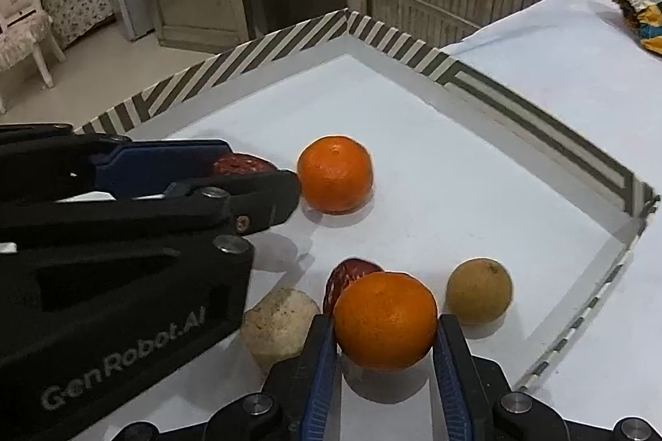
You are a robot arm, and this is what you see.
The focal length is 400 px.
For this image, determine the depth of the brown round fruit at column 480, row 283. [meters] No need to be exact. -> The depth of the brown round fruit at column 480, row 283 is 0.14 meters.
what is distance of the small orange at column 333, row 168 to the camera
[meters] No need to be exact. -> The depth of the small orange at column 333, row 168 is 0.16 meters.
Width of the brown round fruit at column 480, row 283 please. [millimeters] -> Edge to edge, the brown round fruit at column 480, row 283 spans 24 millimeters.
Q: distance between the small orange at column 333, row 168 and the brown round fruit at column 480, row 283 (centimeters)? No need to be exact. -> Measured in 3D, the distance from the small orange at column 333, row 168 to the brown round fruit at column 480, row 283 is 7 centimeters.
